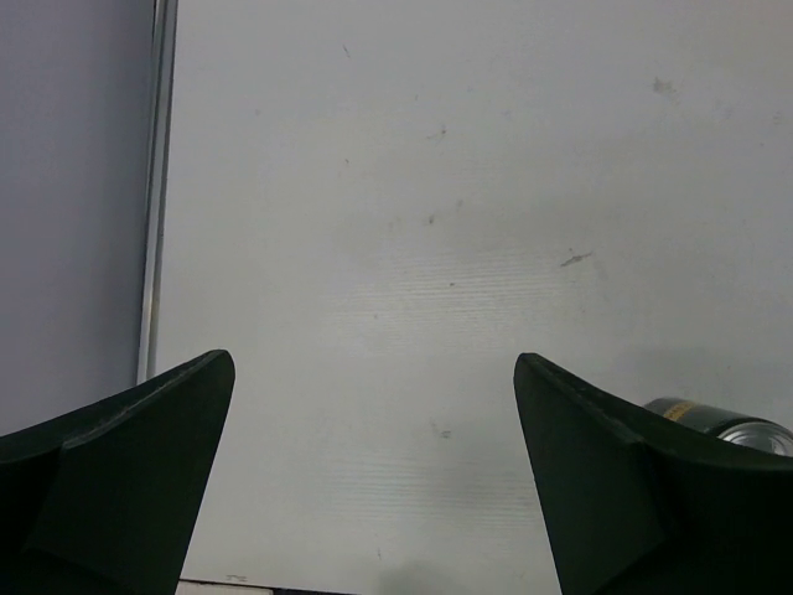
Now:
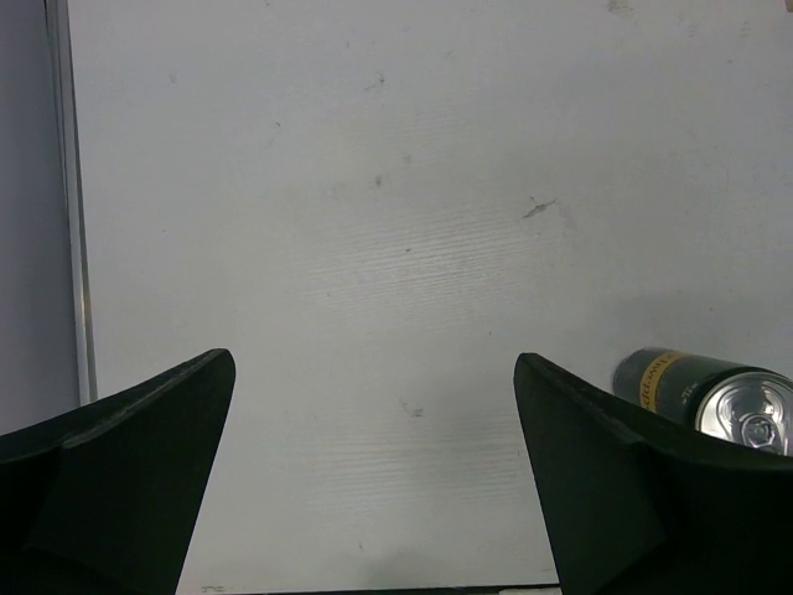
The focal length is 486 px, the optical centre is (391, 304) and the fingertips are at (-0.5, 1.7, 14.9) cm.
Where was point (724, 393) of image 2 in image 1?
[733, 438]
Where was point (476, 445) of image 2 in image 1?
[497, 471]
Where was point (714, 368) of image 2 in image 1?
[726, 417]
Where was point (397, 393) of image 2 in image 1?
[428, 414]
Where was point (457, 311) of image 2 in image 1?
[492, 345]
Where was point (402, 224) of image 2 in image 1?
[448, 261]
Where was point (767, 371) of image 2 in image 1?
[774, 424]
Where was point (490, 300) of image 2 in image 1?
[523, 338]
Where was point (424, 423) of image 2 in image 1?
[451, 444]
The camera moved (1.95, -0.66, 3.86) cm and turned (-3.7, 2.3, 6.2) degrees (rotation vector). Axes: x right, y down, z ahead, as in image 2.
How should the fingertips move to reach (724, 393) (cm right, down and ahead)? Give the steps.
Same point in image 1: (733, 438)
Lens distortion: small
Corrected for the turn = (733, 438) rotated by (3.7, -2.3, -6.2) degrees = (711, 367)
Disparity in y = 367 − 393 = -26 px
Pixels from centre = 367 − 304 = 63 px
Depth = (focal length × move down − pixels from centre × move ahead) ÷ disparity = (486 × (-0.66) − 63 × 3.86) ÷ (-26) = (-320.76 − 243.18) ÷ (-26) = -563.94 ÷ (-26) = 21.7 cm
Right of the camera ≈ 15.1 cm
Down from the camera ≈ 4.0 cm
From the fingertips = (right, down, depth) − fingertips = (15.1, 4.0, 21.7) − (-0.5, 1.7, 14.9) = (15.6, 2.3, 6.8) cm
If I closed now, would that point be between the fingertips? no
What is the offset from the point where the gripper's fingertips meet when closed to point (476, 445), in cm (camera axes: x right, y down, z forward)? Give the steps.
Same point in image 1: (497, 471)
Lens distortion: small
Corrected for the turn = (497, 471) rotated by (3.7, -2.3, -6.2) degrees = (490, 424)
Disparity in y = 424 − 445 = -21 px
Pixels from centre = 424 − 304 = 120 px
Depth = (focal length × move down − pixels from centre × move ahead) ÷ disparity = (486 × (-0.66) − 120 × 3.86) ÷ (-21) = (-320.76 − 463.2) ÷ (-21) = -783.96 ÷ (-21) = 37.3 cm
Right of the camera = (x − centre x) × depth ÷ focal length = (476 − 391) × 37.3 ÷ 486 = 6.5 cm
Down from the camera = (y − centre y) × depth ÷ focal length = (445 − 304) × 37.3 ÷ 486 = 10.8 cm
From the fingertips = (right, down, depth) − fingertips = (6.5, 10.8, 37.3) − (-0.5, 1.7, 14.9) = (7.0, 9.1, 22.4) cm
If I closed now, would that point be between the fingertips? no
